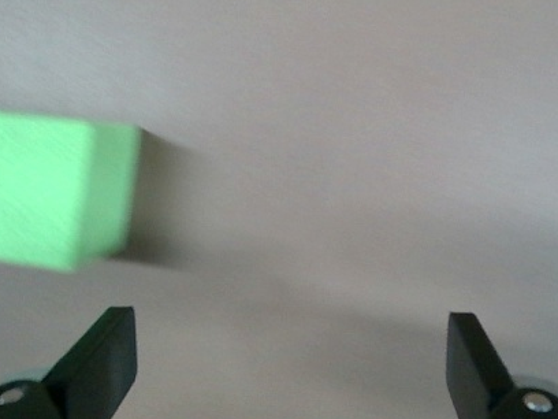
What's the lateral misalignment of the green block at (x=25, y=189) relative to the jaws? 10.9 cm left
To aim the TCP right at the green block at (x=25, y=189), is that up or down in the image? up
